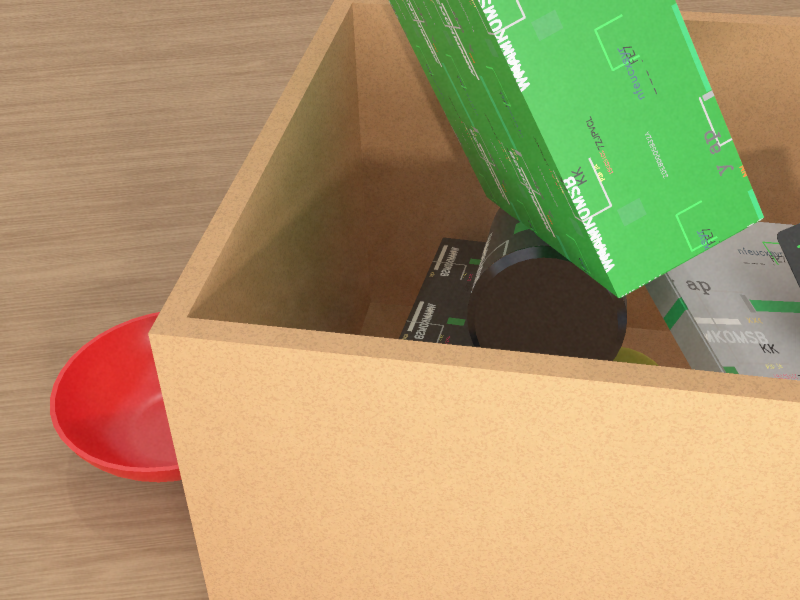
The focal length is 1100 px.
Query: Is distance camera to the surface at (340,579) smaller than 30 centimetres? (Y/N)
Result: N
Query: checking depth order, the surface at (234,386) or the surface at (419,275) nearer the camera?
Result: The surface at (234,386)
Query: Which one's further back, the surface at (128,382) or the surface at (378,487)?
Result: The surface at (128,382)
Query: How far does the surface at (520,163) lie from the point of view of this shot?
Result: Approximately 45.9 centimetres
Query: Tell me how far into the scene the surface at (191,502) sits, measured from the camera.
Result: Approximately 46.0 centimetres
